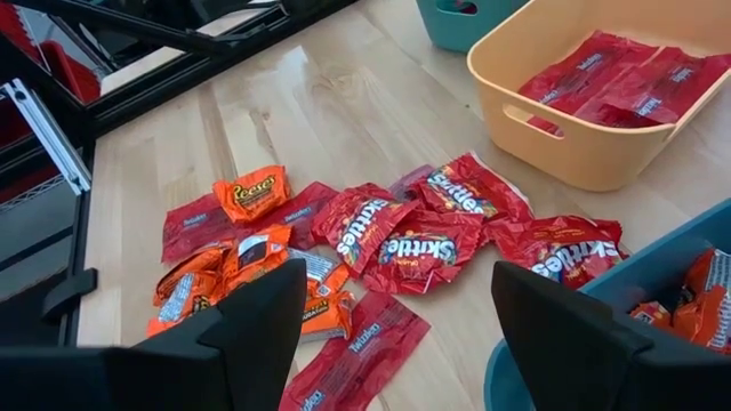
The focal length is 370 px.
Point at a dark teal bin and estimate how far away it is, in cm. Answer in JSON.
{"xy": [458, 27], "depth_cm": 37.5}
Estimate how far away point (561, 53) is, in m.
0.348
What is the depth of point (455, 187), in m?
0.294
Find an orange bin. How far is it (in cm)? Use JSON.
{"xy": [597, 158], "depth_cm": 23.3}
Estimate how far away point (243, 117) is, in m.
0.458
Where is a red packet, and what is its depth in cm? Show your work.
Pixel: (351, 370)
Endpoints: (327, 344), (381, 390)
Size in pixels = √((381 - 327)² + (390 - 344)²) = 71 px
Physical size ≈ 4.7 cm
Depth = focal length × physical size / size in pixels = 370 × 4.7 / 71 = 24.5 cm
